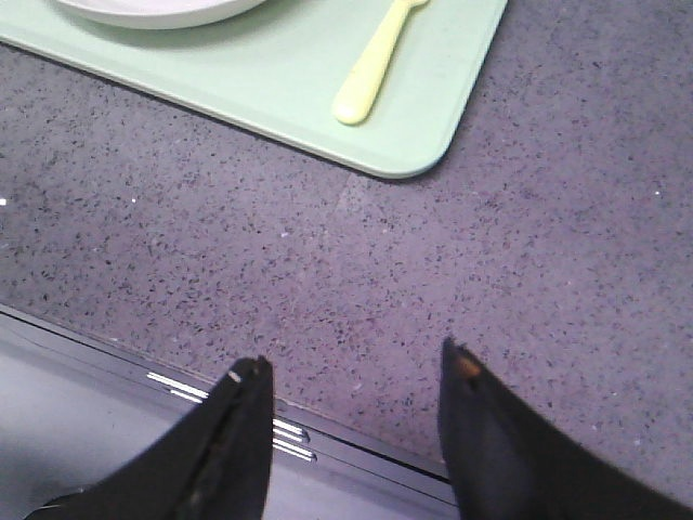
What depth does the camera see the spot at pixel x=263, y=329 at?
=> about 273 mm
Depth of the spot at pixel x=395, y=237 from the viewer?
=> about 296 mm
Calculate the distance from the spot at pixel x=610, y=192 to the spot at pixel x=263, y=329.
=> about 212 mm
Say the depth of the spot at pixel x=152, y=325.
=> about 273 mm
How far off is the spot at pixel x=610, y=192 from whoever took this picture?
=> about 311 mm
